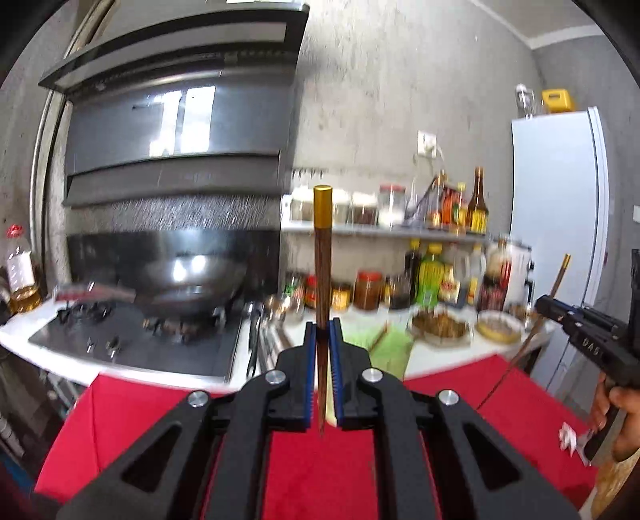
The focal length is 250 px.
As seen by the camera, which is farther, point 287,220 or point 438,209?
point 438,209

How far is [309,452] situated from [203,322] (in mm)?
445

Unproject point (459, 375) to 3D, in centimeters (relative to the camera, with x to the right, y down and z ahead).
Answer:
(33.1, 24.9, 48.0)

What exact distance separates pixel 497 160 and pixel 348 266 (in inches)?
35.85

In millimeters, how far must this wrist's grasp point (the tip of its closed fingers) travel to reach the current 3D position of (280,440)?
305

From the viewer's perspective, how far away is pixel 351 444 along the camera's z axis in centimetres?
31.7

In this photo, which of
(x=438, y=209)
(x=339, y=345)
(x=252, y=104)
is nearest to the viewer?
(x=339, y=345)

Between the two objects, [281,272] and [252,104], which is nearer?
[252,104]

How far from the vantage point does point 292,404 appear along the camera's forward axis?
6.8cm

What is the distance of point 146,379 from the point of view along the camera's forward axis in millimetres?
383

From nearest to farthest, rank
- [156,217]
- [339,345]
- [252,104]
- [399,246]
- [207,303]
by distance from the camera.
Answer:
1. [339,345]
2. [207,303]
3. [252,104]
4. [156,217]
5. [399,246]

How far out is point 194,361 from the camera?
474 millimetres

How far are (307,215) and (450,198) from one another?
540 millimetres

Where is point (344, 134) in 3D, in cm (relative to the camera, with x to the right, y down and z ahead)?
(8.5, -45.8, 74.7)

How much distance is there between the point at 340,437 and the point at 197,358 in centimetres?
35.4

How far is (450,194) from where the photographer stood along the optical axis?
804mm

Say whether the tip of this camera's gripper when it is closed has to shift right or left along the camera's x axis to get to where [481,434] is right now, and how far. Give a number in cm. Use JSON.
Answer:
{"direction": "right", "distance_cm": 4.5}

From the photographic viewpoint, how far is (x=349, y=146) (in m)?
0.761

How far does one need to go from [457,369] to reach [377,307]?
0.389m

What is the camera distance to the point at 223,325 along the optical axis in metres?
0.631

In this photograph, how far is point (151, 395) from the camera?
346 mm

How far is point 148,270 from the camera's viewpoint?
2.050 ft

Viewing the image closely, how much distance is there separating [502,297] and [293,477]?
0.899m

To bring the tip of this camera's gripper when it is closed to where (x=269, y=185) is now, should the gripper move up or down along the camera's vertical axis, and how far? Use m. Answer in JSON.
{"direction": "up", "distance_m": 0.295}

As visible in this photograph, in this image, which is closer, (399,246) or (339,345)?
(339,345)

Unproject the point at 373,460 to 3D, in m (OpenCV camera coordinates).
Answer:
(0.081, 0.286, 0.283)

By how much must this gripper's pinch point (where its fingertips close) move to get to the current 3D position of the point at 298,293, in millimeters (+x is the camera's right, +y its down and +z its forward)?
(-68, 42, 661)
